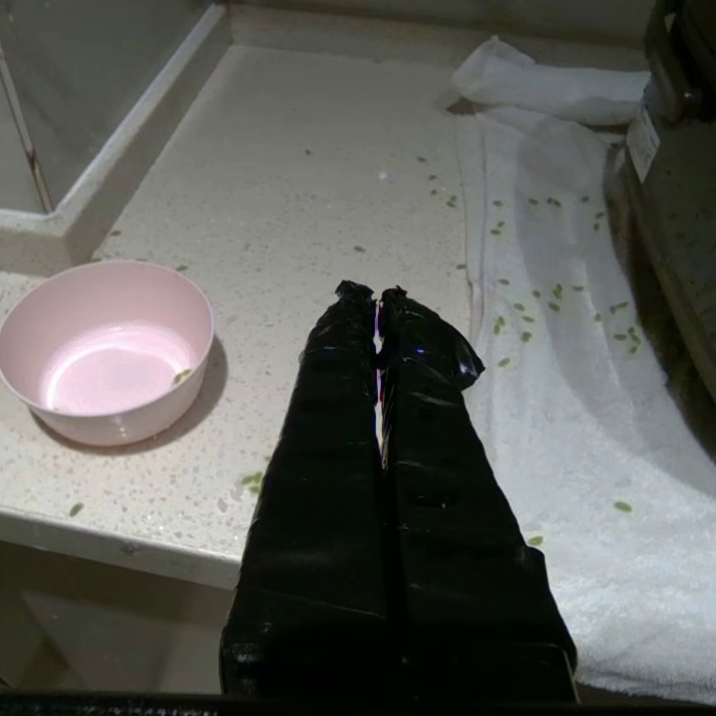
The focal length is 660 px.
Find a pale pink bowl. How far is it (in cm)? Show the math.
Position in the image: (104, 339)
Edges: (40, 419), (182, 277)
Size in pixels = √((182 - 40)² + (419 - 277)²) = 201 px
Actual size ≈ 11.7 cm
Depth = focal length · actual size / size in pixels = 660 · 11.7 / 201 = 38.4 cm
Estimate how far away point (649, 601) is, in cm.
32.5
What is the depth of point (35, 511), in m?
0.354
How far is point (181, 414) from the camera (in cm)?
38.2
